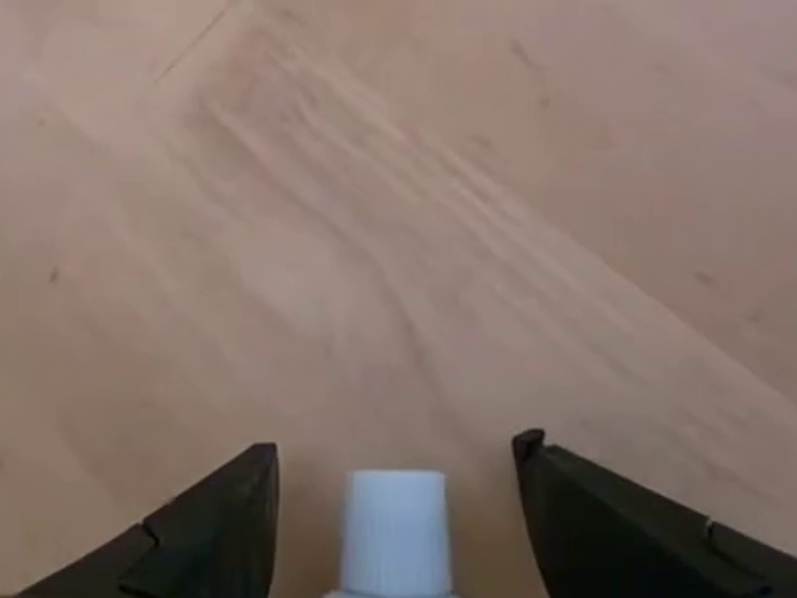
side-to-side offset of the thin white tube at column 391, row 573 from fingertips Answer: 0.3 centimeters left
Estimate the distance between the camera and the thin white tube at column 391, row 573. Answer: 8.3 centimeters
